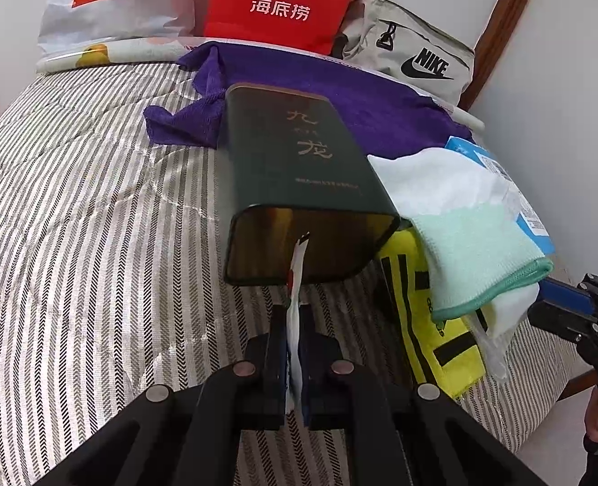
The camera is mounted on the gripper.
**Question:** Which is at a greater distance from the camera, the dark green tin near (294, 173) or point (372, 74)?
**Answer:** point (372, 74)

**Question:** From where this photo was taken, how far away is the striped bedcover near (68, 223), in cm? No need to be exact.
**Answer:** 13

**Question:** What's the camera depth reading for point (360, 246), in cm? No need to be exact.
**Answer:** 14

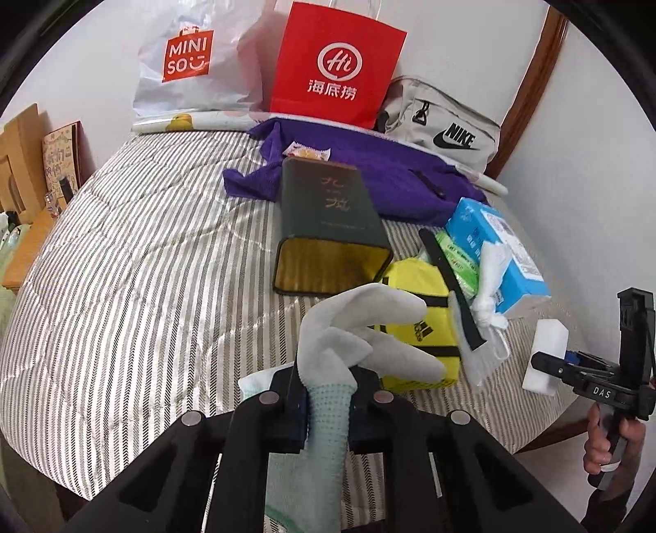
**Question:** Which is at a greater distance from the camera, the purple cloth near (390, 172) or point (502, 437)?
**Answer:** purple cloth near (390, 172)

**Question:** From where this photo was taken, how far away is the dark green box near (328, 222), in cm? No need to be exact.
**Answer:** 16

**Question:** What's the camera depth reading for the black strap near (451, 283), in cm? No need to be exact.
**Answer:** 22

